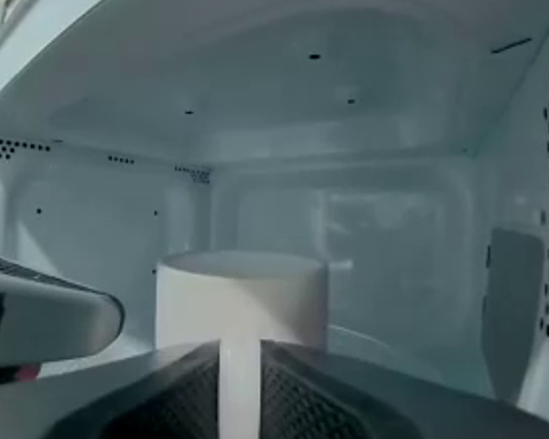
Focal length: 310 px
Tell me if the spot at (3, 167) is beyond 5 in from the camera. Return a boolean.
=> True
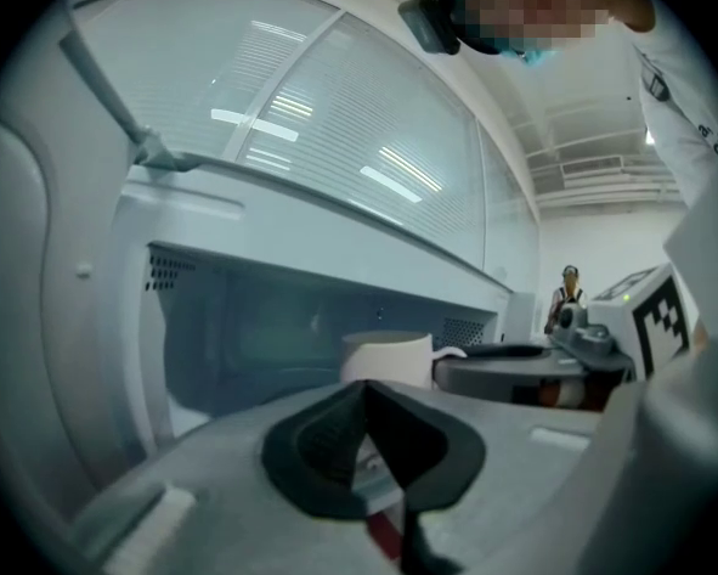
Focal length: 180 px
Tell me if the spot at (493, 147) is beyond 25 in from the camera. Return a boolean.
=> True
